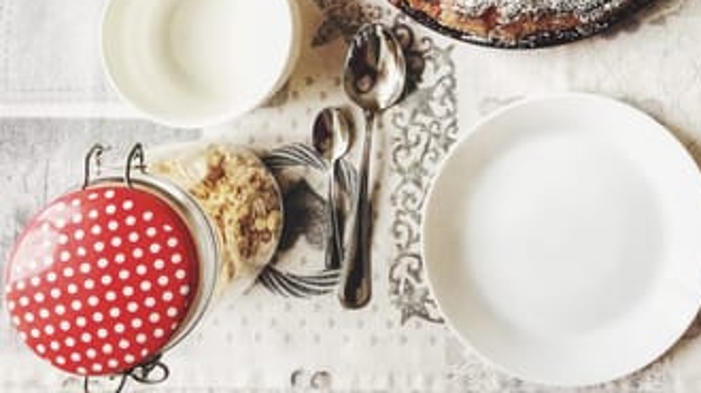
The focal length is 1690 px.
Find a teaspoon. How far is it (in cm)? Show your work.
Pixel: (372, 98)
Edge pixels: (353, 306), (379, 24)
Size in pixels = √((379 - 353)² + (306 - 24)²) = 283 px
Physical size ≈ 19.1 cm
Distance from the camera = focal length × physical size / size in pixels = 1690 × 19.1 / 283 = 114.1 cm
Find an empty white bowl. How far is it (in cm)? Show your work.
Pixel: (200, 35)
Edge pixels: (103, 56), (298, 13)
Size in pixels = √((298 - 103)² + (56 - 13)²) = 200 px
Physical size ≈ 13.4 cm
Distance from the camera = focal length × physical size / size in pixels = 1690 × 13.4 / 200 = 113.2 cm
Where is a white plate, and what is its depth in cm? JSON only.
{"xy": [570, 238], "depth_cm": 114.2}
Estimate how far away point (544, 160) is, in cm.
114.3
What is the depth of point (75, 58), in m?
1.169
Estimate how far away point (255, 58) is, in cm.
113.7
